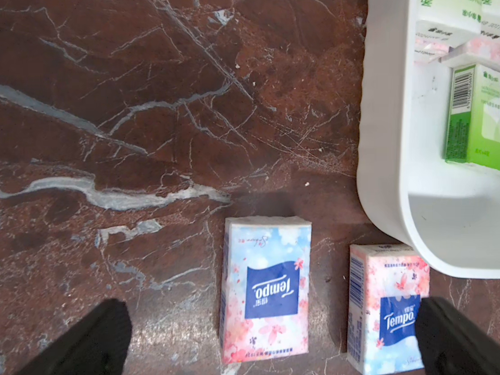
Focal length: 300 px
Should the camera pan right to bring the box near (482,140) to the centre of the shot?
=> yes
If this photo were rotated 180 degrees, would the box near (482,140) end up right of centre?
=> no
